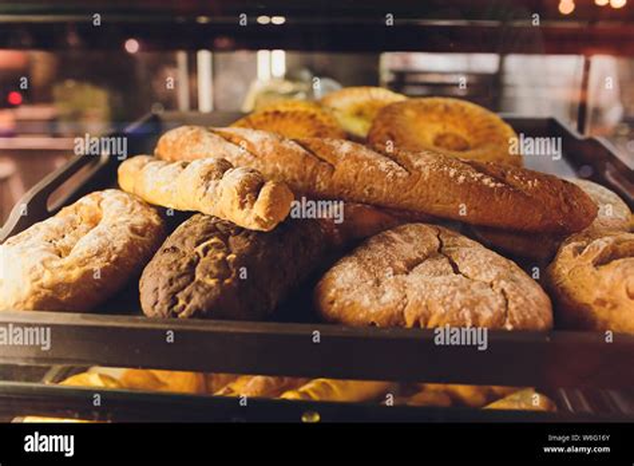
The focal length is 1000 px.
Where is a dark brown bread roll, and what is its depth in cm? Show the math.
Position in the image: (229, 269)
Opposite edges: (139, 288), (325, 248)
Size in the image = sqrt((325 - 139)**2 + (288 - 248)**2) = 190 px
Real size ~ 15.3 cm
Depth = focal length * real size / size in the image = 1000 * 15.3 / 190 = 80.5 cm
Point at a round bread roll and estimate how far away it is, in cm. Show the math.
Position in the image: (430, 285)
Opposite edges: (323, 277), (547, 296)
Size in the image = sqrt((547 - 323)**2 + (296 - 277)**2) = 225 px
Real size ~ 18.1 cm
Depth = focal length * real size / size in the image = 1000 * 18.1 / 225 = 80.4 cm
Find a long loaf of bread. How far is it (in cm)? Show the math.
Position in the image: (396, 178)
Opposite edges: (163, 138), (593, 214)
Size in the image = sqrt((593 - 163)**2 + (214 - 138)**2) = 437 px
Real size ~ 38.5 cm
Depth = focal length * real size / size in the image = 1000 * 38.5 / 437 = 88.1 cm
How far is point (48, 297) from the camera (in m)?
0.802
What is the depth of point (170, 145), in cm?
98.5
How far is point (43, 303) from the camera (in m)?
0.800
